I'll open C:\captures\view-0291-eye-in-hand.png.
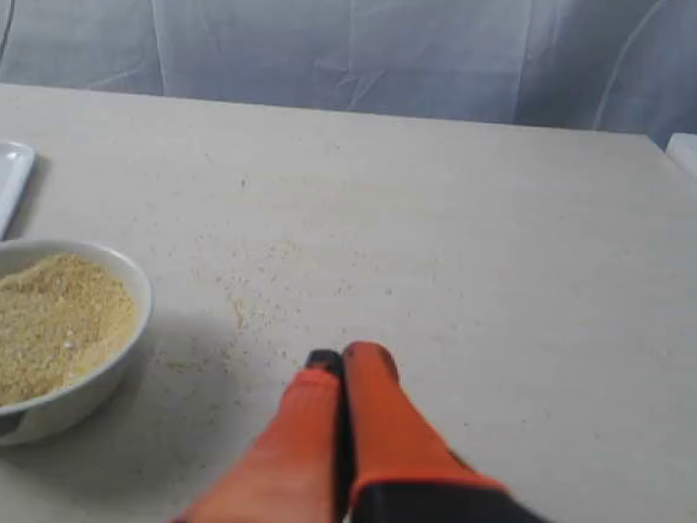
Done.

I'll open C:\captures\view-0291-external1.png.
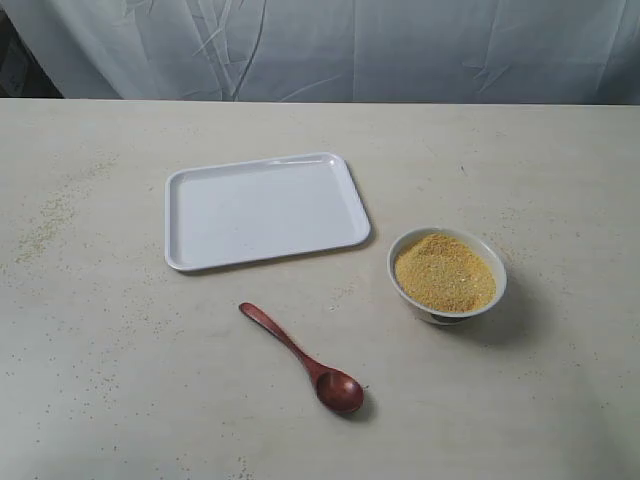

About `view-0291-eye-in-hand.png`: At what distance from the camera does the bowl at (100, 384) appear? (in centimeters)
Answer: About 28.7 centimeters.
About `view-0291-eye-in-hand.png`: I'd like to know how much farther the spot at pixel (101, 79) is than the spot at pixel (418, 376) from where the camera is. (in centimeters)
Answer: Around 42.5 centimeters deeper.
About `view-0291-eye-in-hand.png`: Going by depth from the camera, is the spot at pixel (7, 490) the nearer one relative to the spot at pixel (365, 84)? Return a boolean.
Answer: true
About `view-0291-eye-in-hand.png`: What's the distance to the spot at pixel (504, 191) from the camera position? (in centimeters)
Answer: Depth: 55.9 centimeters.
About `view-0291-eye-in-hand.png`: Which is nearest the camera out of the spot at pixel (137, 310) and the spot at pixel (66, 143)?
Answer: It's the spot at pixel (137, 310).
